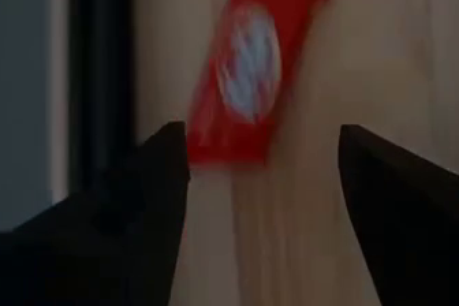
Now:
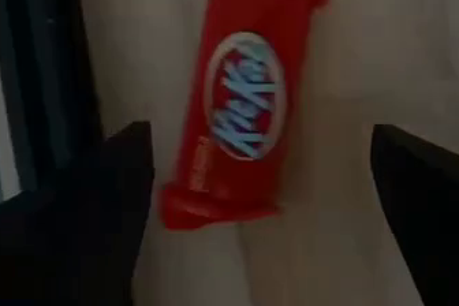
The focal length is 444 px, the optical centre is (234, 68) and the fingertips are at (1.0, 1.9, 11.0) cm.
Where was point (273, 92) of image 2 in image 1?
[273, 69]
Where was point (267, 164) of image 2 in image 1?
[261, 129]
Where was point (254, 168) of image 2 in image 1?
[251, 131]
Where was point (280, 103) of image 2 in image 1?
[277, 80]
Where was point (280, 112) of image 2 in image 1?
[276, 88]
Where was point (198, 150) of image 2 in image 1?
[208, 111]
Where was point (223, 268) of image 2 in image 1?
[216, 214]
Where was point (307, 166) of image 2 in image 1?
[296, 139]
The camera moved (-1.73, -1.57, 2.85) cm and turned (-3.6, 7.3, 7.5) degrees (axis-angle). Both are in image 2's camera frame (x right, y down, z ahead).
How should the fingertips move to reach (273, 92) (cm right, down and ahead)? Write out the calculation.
Match in image 1: (273, 69)
Lens distortion: small
With the camera's turn undone = (273, 69) rotated by (3.6, -7.3, -7.5) degrees = (214, 40)
Parallax in x = 214 - 273 = -59 px
Pixels from centre = 214 - 234 = -20 px
Depth = (focal length × move right - pixels from centre × move ahead) / parallax = (444 × (-1.73) - (-20) × 2.85) / (-59) = (-768.12 - (-57)) / (-59) = -711.12 / (-59) = 12.1 cm
Right of the camera = (x - centre x) × depth / focal length = (273 - 234) × 12.1 / 444 = 1.1 cm
Down from the camera = (y - centre y) × depth / focal length = (92 - 68) × 12.1 / 444 = 0.7 cm
From the fingertips = (right, down, depth) - fingertips = (1.1, 0.7, 12.1) - (1.0, 1.9, 11.0) = (0.1, -1.2, 1.1) cm
Would closing now pinch that exact spot? no
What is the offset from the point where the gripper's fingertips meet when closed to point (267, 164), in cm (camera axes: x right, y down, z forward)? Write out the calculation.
Match in image 1: (261, 129)
Lens distortion: small
With the camera's turn undone = (261, 129) rotated by (3.6, -7.3, -7.5) degrees = (210, 100)
Parallax in y = 100 - 164 = -64 px
Pixels from centre = 100 - 68 = 32 px
Depth = (focal length × move down - pixels from centre × move ahead) / parallax = (444 × (-1.57) - 32 × 2.85) / (-64) = (-697.08 - 91.2) / (-64) = -788.28 / (-64) = 12.3 cm
Right of the camera = (x - centre x) × depth / focal length = (267 - 234) × 12.3 / 444 = 0.9 cm
Down from the camera = (y - centre y) × depth / focal length = (164 - 68) × 12.3 / 444 = 2.7 cm
From the fingertips = (right, down, depth) - fingertips = (0.9, 2.7, 12.3) - (1.0, 1.9, 11.0) = (-0.1, 0.8, 1.3) cm
Would closing now pinch that exact spot? maybe
